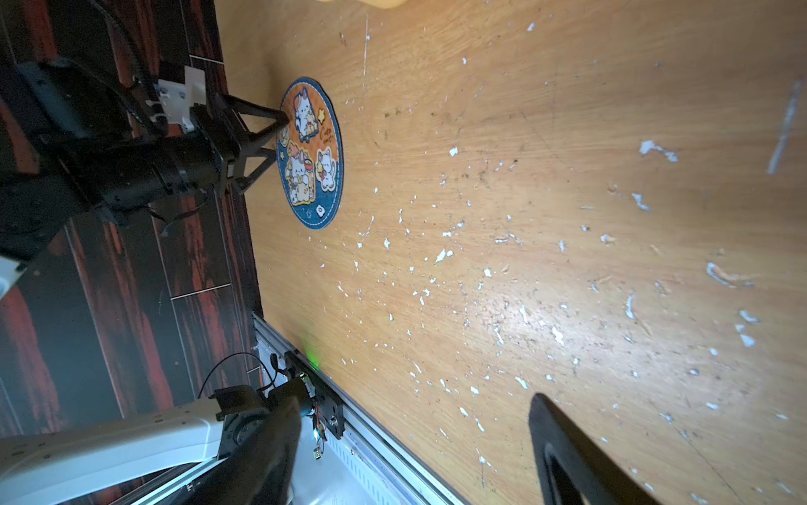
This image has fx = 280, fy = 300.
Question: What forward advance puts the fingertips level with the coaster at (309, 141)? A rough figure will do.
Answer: Around 32 cm to go.

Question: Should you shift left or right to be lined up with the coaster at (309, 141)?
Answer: Left for the coaster at (309, 141).

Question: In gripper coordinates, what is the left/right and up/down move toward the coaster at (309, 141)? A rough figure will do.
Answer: The gripper should go 13 cm to the left and 4 cm up.

